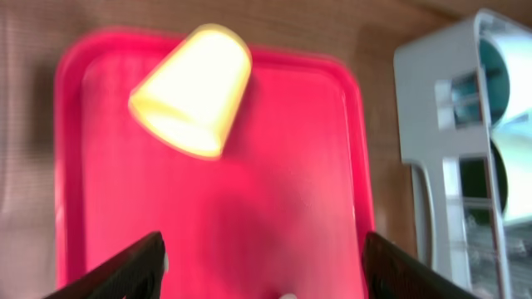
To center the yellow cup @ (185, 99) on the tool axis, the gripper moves 0.05 m left and 0.02 m up.
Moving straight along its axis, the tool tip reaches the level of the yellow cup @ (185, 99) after 0.10 m.
